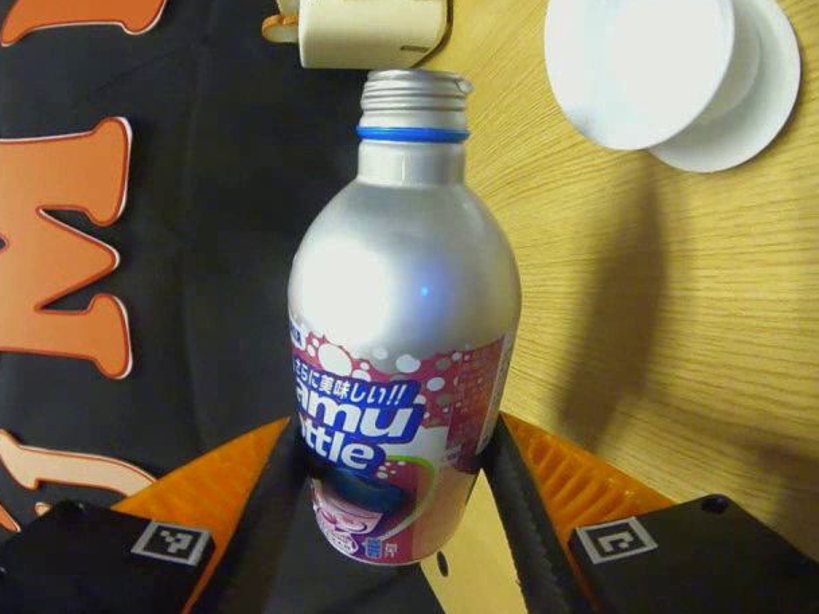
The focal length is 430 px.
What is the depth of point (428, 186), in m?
0.095
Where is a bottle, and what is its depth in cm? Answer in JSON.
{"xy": [405, 280], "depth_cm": 8.8}
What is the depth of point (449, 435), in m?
0.100
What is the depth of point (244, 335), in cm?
50.4
